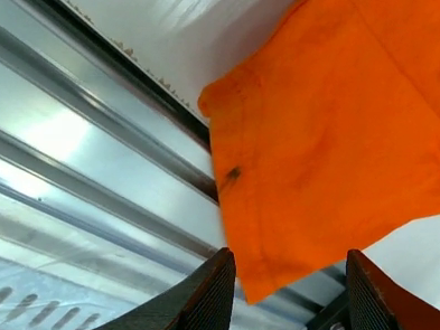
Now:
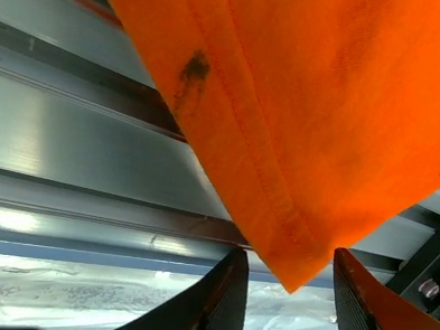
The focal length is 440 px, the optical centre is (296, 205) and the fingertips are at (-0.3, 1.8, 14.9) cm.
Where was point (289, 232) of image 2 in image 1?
[257, 263]
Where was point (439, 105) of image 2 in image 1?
[351, 207]
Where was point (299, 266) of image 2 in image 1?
[258, 287]
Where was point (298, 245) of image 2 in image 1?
[260, 273]
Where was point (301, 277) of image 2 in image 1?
[258, 296]
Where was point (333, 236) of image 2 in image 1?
[281, 272]
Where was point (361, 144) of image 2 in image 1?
[305, 222]
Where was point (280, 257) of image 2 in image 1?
[248, 279]
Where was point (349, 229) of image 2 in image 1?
[291, 272]
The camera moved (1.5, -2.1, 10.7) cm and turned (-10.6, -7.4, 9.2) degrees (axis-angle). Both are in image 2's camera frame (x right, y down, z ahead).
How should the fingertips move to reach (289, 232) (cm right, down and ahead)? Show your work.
In image 1: (257, 263)
Lens distortion: small
With the camera's turn undone = (257, 263) rotated by (10.6, 7.4, -9.2) degrees = (317, 182)
Shift in y = 182 - 232 = -50 px
Pixels from centre = 182 - 205 = -23 px
Depth = (focal length × move down - pixels from centre × move ahead) / shift = (440 × (-2.1) - (-23) × 10.7) / (-50) = (-924 - (-246.1)) / (-50) = -677.9 / (-50) = 13.6 cm
Right of the camera = (x - centre x) × depth / focal length = (289 - 296) × 13.6 / 440 = -0.2 cm
Down from the camera = (y - centre y) × depth / focal length = (232 - 205) × 13.6 / 440 = 0.8 cm
From the fingertips = (right, down, depth) - fingertips = (-0.2, 0.8, 13.6) - (-0.3, 1.8, 14.9) = (0.1, -1.0, -1.3) cm
Is that point where the fingertips would close? maybe
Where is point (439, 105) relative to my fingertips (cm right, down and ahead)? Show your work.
In image 1: (351, 207)
Lens distortion: small
With the camera's turn undone = (351, 207) rotated by (10.6, 7.4, -9.2) degrees = (404, 110)
Shift in x = 404 - 439 = -35 px
Pixels from centre = 404 - 296 = 108 px
Depth = (focal length × move right - pixels from centre × move ahead) / shift = (440 × 1.5 - 108 × 10.7) / (-35) = (660 - 1155.6) / (-35) = -495.6 / (-35) = 14.2 cm
Right of the camera = (x - centre x) × depth / focal length = (439 - 296) × 14.2 / 440 = 4.6 cm
Down from the camera = (y - centre y) × depth / focal length = (105 - 205) × 14.2 / 440 = -3.2 cm
From the fingertips = (right, down, depth) - fingertips = (4.6, -3.2, 14.2) - (-0.3, 1.8, 14.9) = (4.9, -5.0, -0.7) cm
Is that point where the fingertips would close? no
